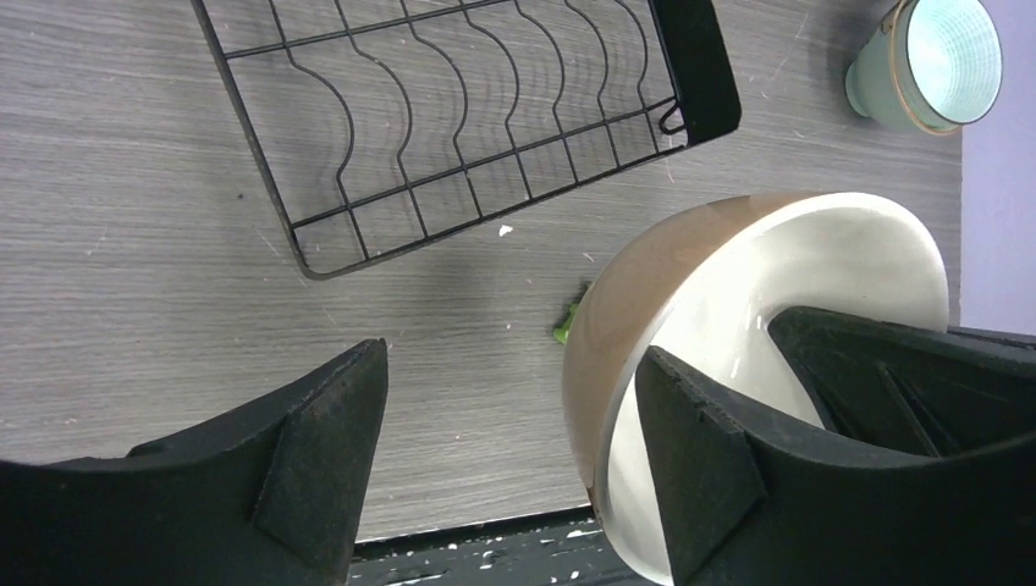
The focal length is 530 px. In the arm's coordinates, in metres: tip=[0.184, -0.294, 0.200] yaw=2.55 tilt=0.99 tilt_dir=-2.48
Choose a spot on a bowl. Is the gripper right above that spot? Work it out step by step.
Bowl: at (843, 228)
Where the gripper would land: (380, 337)
Error right in the picture ≈ 0.075 m
Error up in the picture ≈ 0.035 m
Picture right, in the arm's axes = (cos(yaw), sin(yaw)) = (cos(2.55), sin(2.55)) = (-0.830, 0.558)
Picture up, in the arm's axes = (-sin(yaw), cos(yaw)) = (-0.558, -0.830)
Move = error right × picture right + error up × picture up = 0.075 × (-0.830, 0.558) + 0.035 × (-0.558, -0.830) = (-0.082, 0.013) m
New position = tip + move = (0.184, -0.294) + (-0.082, 0.013) = (0.102, -0.281) m
Length of the move = √((-0.082)² + 0.013²) = 0.083 m
Lined up (within 0.02 m)? 0.083 ≥ 0.02, so no
